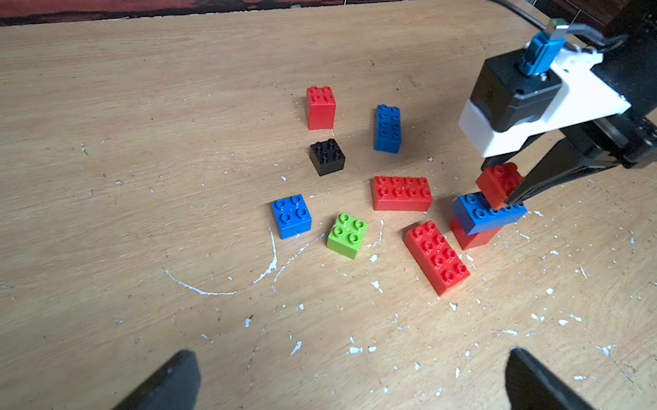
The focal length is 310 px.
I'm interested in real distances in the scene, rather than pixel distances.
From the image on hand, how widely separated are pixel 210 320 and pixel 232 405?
6.2cm

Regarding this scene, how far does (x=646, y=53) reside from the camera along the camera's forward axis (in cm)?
16.9

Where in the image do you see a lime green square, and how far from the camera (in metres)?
[347, 235], 0.309 metres

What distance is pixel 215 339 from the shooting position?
0.27 m

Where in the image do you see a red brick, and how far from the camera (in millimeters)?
(473, 237), 316 millimeters

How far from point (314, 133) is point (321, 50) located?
18.0 cm

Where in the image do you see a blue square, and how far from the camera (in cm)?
(291,215), 31.2 cm

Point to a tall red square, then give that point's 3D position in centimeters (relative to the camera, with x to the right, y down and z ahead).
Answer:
(320,106), at (-0.8, -11.2, 37.5)

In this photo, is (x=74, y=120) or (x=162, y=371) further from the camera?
(x=74, y=120)

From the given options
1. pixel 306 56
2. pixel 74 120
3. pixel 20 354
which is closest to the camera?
pixel 20 354

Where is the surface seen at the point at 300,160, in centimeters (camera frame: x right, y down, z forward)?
(-3.2, -5.0, 37.3)

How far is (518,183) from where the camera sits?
0.26 meters

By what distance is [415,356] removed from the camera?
0.28 meters

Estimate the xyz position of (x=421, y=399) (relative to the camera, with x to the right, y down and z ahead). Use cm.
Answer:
(7.6, 14.6, 26.0)

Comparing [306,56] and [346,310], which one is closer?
[346,310]

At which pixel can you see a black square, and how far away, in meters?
[327, 155], 0.355 meters

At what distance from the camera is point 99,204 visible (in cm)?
31.7

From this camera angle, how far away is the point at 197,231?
313 mm

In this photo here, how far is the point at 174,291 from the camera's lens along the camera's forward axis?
0.28 m

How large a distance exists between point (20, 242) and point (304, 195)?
252 mm

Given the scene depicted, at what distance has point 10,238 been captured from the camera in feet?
0.95

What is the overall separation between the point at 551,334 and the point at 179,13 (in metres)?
0.65
